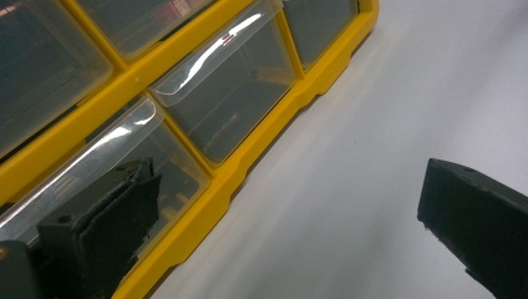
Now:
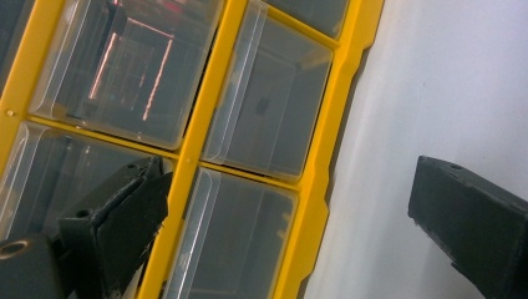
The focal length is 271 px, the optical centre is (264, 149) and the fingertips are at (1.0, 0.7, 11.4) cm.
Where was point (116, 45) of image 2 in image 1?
out of view
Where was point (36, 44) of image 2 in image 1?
out of view
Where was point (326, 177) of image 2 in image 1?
[243, 177]
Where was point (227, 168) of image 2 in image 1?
[168, 116]
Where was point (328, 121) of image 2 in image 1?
[266, 131]
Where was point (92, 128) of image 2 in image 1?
out of view
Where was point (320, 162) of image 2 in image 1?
[244, 161]
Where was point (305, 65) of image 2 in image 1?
[261, 77]
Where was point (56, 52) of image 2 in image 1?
out of view
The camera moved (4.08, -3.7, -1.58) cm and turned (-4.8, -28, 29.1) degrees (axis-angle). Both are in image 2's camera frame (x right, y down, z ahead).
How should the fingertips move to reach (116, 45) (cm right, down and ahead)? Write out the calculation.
Match in image 1: out of view, so can't triangulate
Estimated depth: about 16.1 cm
Right of the camera = (x - centre x) * depth / focal length = (116 - 264) * 16.1 / 271 = -8.8 cm
Down from the camera = (y - centre y) * depth / focal length = (45 - 149) * 16.1 / 271 = -6.2 cm
Offset = (right, down, depth) - fingertips = (-8.8, -6.2, 16.1) - (1.0, 0.7, 11.4) = (-9.8, -6.9, 4.7) cm
Between the fingers? no
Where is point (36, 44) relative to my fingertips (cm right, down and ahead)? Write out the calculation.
Match in image 1: out of view, so can't triangulate
Estimated depth: about 14.1 cm
Right of the camera = (x - centre x) * depth / focal length = (36 - 264) * 14.1 / 271 = -11.9 cm
Down from the camera = (y - centre y) * depth / focal length = (44 - 149) * 14.1 / 271 = -5.5 cm
Offset = (right, down, depth) - fingertips = (-11.9, -5.5, 14.1) - (1.0, 0.7, 11.4) = (-12.9, -6.2, 2.7) cm
Between the fingers? no
